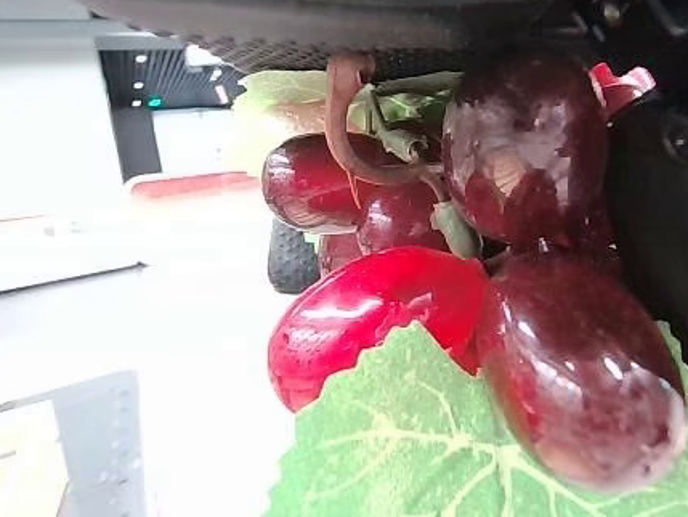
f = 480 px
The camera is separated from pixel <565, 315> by 6.2 cm.
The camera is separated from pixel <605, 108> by 6.6 cm.
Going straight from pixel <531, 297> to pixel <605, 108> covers 3.0 cm.
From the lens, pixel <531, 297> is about 6.5 cm away.
